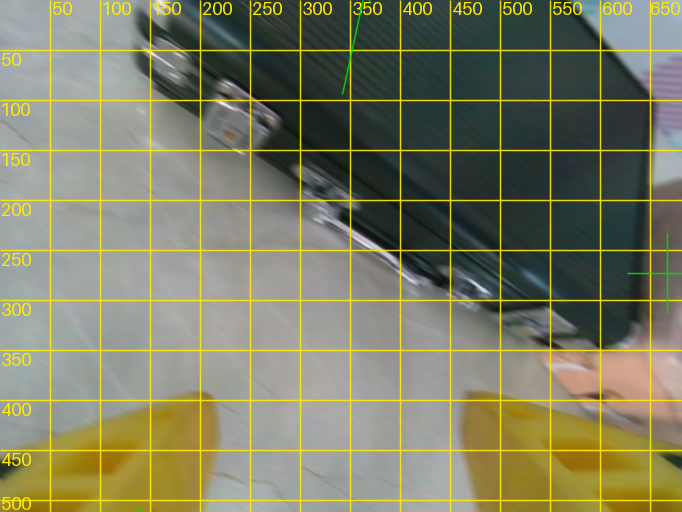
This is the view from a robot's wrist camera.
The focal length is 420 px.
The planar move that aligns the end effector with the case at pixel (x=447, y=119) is 0.052 m right and 0.045 m up.
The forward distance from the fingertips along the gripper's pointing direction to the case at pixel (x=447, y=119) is 0.134 m.
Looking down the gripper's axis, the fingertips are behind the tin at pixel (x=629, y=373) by 0.124 m.
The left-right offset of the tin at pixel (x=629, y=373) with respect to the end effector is 0.176 m right.
